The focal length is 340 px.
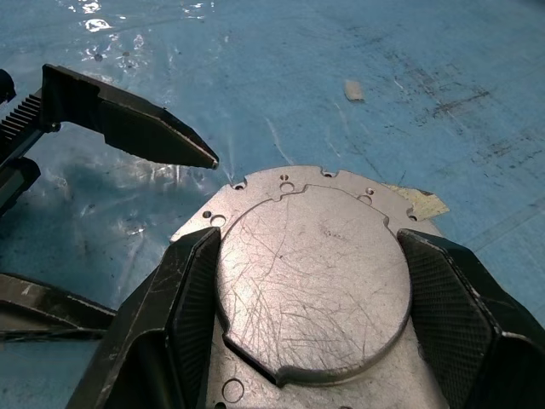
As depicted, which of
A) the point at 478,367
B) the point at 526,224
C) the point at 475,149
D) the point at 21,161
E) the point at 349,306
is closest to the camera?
the point at 478,367

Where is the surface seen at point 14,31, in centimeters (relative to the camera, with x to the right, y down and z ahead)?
(-18.0, -12.2, 23.4)

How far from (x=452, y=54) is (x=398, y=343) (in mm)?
249

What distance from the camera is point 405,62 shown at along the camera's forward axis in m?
0.240

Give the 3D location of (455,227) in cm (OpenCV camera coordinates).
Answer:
(8.8, 1.1, 15.9)

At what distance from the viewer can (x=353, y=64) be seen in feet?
0.771

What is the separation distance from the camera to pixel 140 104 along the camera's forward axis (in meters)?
0.135

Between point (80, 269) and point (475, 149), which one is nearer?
point (80, 269)

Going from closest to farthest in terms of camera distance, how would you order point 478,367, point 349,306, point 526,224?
point 478,367
point 349,306
point 526,224

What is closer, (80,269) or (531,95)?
(80,269)

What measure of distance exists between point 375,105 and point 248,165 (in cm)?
9.5

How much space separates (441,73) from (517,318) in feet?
0.720

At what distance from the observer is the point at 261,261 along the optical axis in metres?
0.093

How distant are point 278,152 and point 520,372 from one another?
14.0cm

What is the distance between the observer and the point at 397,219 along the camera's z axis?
0.110 meters

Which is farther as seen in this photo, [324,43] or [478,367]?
[324,43]

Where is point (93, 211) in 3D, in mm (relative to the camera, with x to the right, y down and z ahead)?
(-80, 3, 151)

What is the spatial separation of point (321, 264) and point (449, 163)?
0.131m

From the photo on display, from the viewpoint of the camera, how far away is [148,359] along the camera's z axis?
6.0cm

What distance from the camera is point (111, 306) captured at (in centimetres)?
12.7

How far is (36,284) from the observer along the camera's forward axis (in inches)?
3.86

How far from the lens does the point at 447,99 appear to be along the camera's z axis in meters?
0.218

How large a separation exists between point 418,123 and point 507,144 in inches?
2.04
